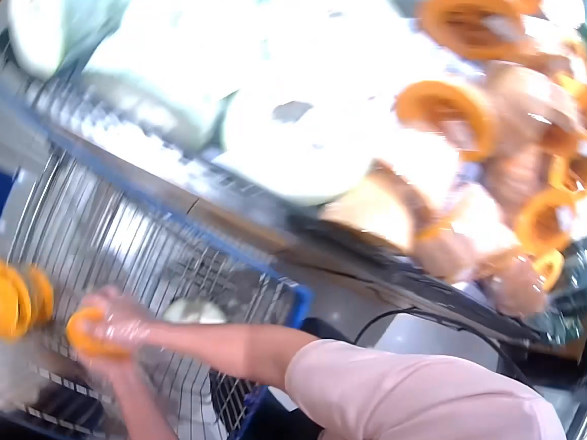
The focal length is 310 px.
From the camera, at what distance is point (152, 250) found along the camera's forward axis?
718 mm

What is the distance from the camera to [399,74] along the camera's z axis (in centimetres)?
40.0

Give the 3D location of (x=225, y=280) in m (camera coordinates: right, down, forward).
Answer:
(-0.169, 0.151, 0.753)

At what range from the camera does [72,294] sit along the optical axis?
622mm

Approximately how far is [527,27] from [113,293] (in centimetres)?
82.2

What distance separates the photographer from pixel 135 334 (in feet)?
1.332

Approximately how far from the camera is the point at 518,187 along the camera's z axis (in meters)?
0.447

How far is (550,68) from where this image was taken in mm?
362

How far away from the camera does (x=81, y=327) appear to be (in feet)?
1.362

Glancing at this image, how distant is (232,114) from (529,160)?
0.478 m

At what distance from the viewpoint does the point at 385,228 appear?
14.57 inches

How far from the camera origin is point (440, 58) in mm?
417

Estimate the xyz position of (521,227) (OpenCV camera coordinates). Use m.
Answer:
(0.442, 0.018, 0.487)

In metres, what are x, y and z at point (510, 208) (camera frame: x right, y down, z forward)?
(0.393, -0.018, 0.467)

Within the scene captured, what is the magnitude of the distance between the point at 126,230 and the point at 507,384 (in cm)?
77.2

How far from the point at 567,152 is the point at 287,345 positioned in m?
0.647
